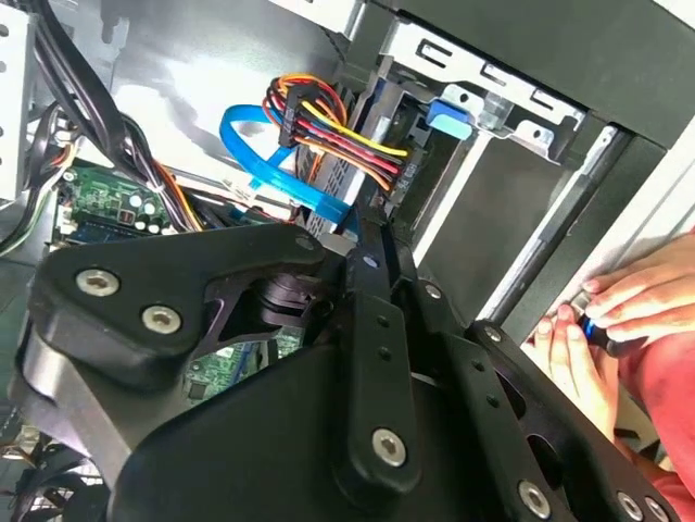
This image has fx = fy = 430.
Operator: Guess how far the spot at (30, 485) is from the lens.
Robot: 31.6 centimeters.
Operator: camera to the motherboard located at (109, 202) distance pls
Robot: 29.9 centimeters.
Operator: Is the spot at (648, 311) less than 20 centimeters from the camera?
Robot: No.
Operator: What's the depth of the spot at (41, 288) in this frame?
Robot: 6.6 centimeters.
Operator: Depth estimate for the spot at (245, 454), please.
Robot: 6.2 centimeters.
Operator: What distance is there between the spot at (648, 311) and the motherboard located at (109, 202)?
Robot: 45.7 centimeters.
